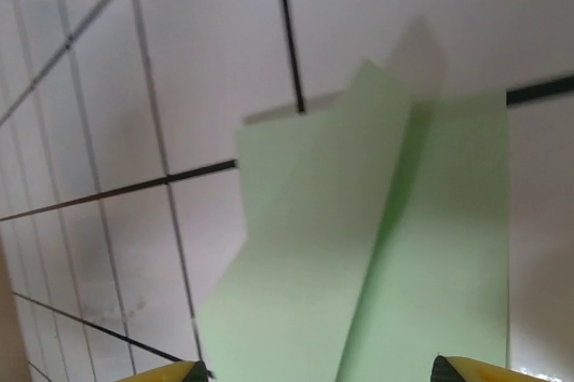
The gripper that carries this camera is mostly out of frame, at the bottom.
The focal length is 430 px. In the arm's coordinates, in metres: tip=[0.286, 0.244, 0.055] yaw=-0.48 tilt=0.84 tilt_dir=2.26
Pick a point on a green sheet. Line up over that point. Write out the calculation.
Green sheet: pixel (434, 297)
Where the gripper would land: (422, 326)
Error right in the picture ≈ 0.004 m
Error up in the picture ≈ 0.010 m
Picture right, in the arm's axes = (cos(yaw), sin(yaw)) = (cos(-0.48), sin(-0.48)) = (0.887, -0.462)
Picture up, in the arm's axes = (-sin(yaw), cos(yaw)) = (0.462, 0.887)
Move = error right × picture right + error up × picture up = 0.004 × (0.887, -0.462) + 0.010 × (0.462, 0.887) = (0.008, 0.007) m
Target = tip + move = (0.286, 0.244) + (0.008, 0.007) = (0.294, 0.251) m
Length of the move = √(0.008² + 0.007²) = 0.011 m
Lined up to begin with (within 0.02 m)? 0.011 < 0.02, so yes
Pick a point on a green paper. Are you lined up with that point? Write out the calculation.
Green paper: pixel (302, 257)
Where the gripper would land: (422, 326)
Error right in the picture ≈ -0.038 m
Error up in the picture ≈ 0.016 m
Picture right, in the arm's axes = (cos(yaw), sin(yaw)) = (cos(-0.48), sin(-0.48)) = (0.887, -0.462)
Picture up, in the arm's axes = (-sin(yaw), cos(yaw)) = (0.462, 0.887)
Move = error right × picture right + error up × picture up = -0.038 × (0.887, -0.462) + 0.016 × (0.462, 0.887) = (-0.026, 0.032) m
Target = tip + move = (0.286, 0.244) + (-0.026, 0.032) = (0.260, 0.276) m
Length of the move = √((-0.026)² + 0.032²) = 0.041 m
Lined up (within 0.02 m)? 0.041 ≥ 0.02, so no
